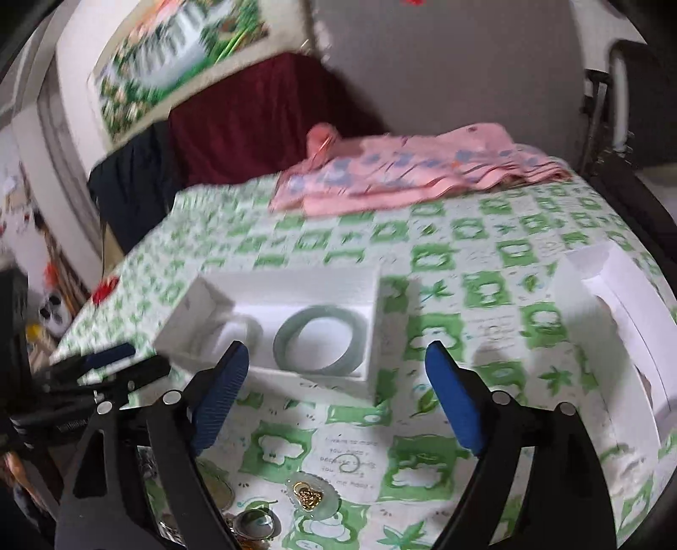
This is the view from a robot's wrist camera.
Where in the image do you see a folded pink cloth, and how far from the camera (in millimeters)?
(402, 174), 368 mm
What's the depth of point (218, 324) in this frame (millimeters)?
about 241 mm
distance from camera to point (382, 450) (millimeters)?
about 129 mm
